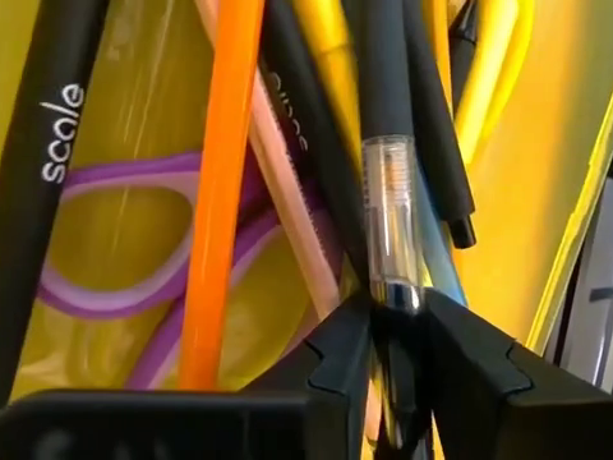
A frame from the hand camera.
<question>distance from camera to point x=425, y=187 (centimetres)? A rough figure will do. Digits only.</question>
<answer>10</answer>
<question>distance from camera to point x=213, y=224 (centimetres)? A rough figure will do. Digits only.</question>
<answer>8</answer>
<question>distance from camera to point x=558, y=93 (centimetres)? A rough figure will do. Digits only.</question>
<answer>15</answer>
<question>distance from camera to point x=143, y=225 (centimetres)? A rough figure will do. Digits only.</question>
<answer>10</answer>
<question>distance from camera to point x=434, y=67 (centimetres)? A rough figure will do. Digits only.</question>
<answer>10</answer>
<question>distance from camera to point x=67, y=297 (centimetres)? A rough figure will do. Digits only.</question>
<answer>10</answer>
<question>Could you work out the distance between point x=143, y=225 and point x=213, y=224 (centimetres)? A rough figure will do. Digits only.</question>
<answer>3</answer>
